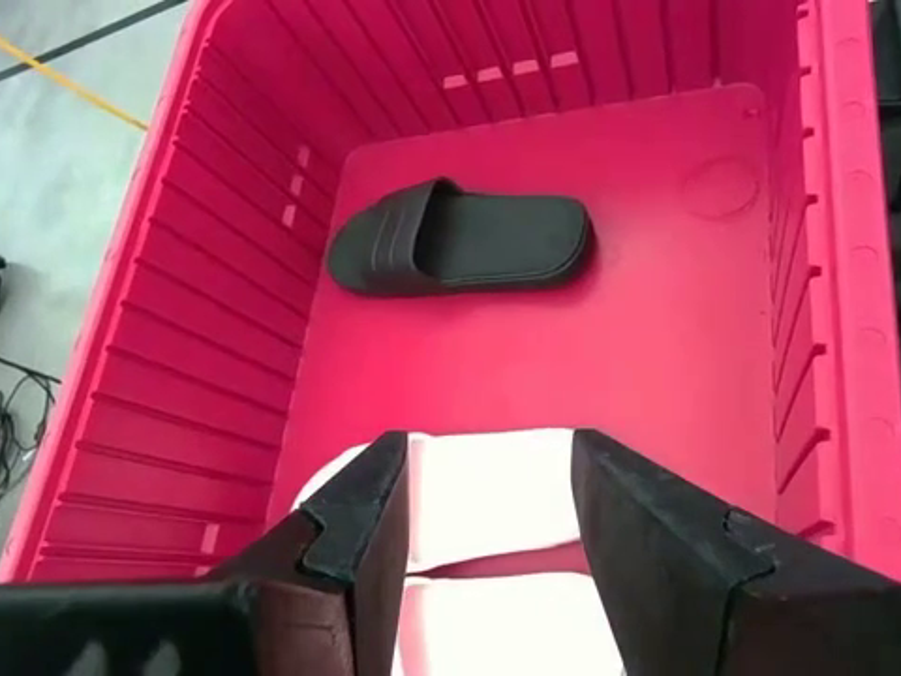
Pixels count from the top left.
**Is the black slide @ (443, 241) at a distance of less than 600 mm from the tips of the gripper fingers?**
yes

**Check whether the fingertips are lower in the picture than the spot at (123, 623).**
no

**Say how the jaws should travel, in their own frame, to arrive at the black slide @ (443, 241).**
4 mm left, then 38 mm down, then 416 mm forward

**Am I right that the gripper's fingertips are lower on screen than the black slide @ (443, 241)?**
yes

